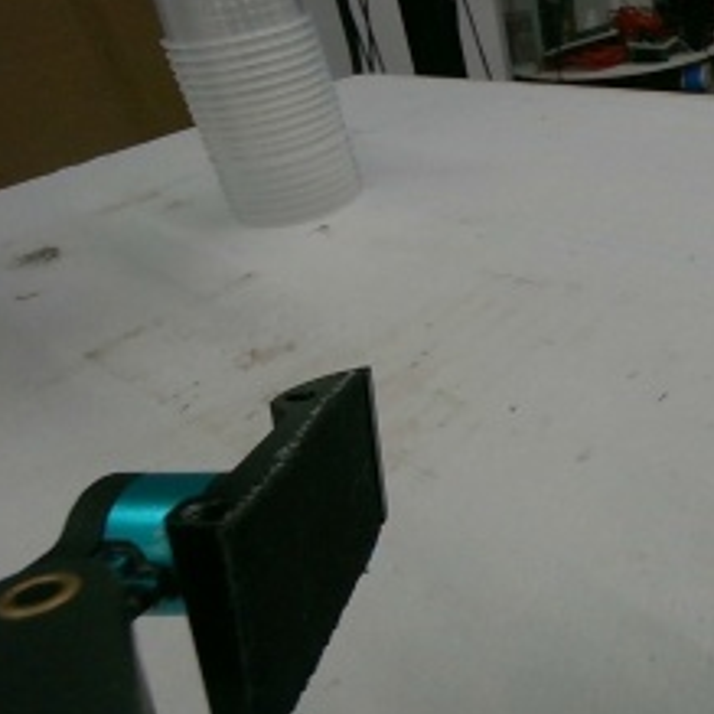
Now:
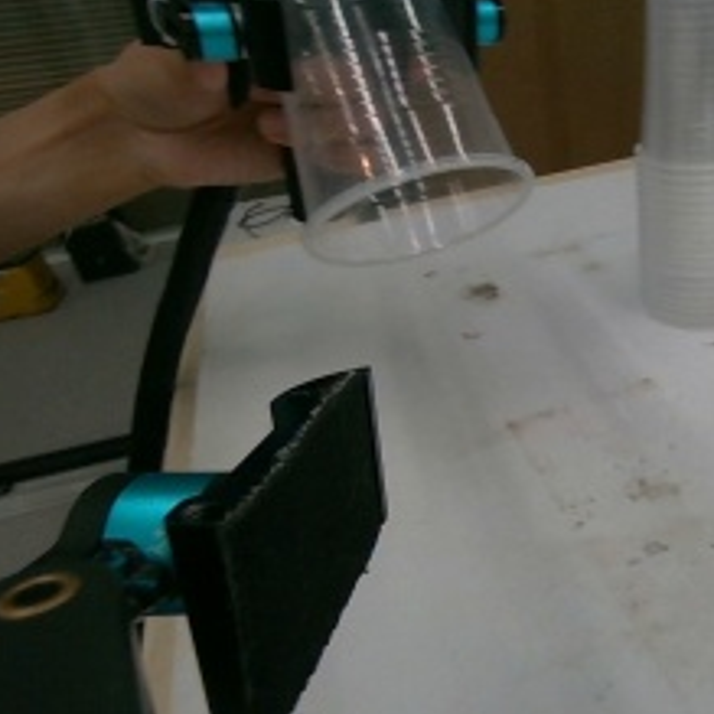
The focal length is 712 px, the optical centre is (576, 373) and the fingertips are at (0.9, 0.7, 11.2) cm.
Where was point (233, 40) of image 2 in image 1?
out of view
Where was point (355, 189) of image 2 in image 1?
out of view
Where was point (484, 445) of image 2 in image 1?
[56, 380]
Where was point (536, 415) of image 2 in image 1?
[121, 338]
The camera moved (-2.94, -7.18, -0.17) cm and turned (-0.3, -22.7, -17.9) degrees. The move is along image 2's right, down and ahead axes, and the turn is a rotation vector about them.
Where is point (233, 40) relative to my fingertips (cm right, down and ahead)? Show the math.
Same point in image 1: out of view, so can't triangulate
Depth by eye ≈ 19.5 cm
Right of the camera = (x - centre x) · depth / focal length = (233 - 576) · 19.5 / 712 = -9.4 cm
Down from the camera = (y - centre y) · depth / focal length = (40 - 373) · 19.5 / 712 = -9.1 cm
Offset = (right, down, depth) - fingertips = (-9.4, -9.1, 19.5) - (0.9, 0.7, 11.2) = (-10.3, -9.8, 8.3) cm
Between the fingers? no
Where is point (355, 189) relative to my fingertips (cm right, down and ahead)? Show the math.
Same point in image 1: out of view, so can't triangulate
Depth by eye ≈ 17.6 cm
Right of the camera = (x - centre x) · depth / focal length = (355 - 576) · 17.6 / 712 = -5.5 cm
Down from the camera = (y - centre y) · depth / focal length = (189 - 373) · 17.6 / 712 = -4.5 cm
Offset = (right, down, depth) - fingertips = (-5.5, -4.5, 17.6) - (0.9, 0.7, 11.2) = (-6.4, -5.2, 6.4) cm
Between the fingers? no
